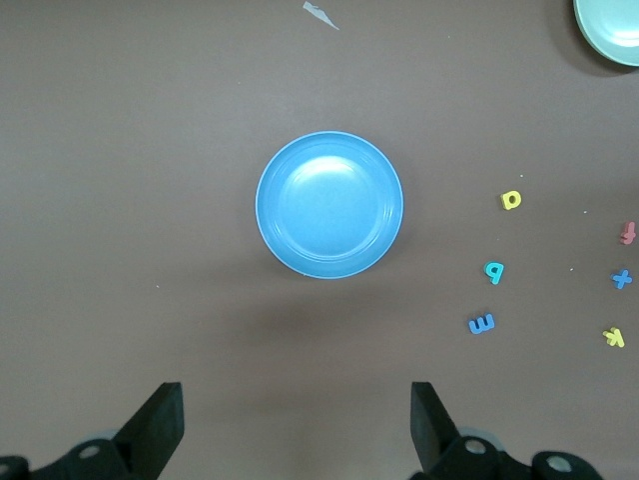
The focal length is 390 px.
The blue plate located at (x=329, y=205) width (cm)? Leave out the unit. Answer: 19.9
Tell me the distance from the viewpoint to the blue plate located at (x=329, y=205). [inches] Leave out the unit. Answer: 21.1
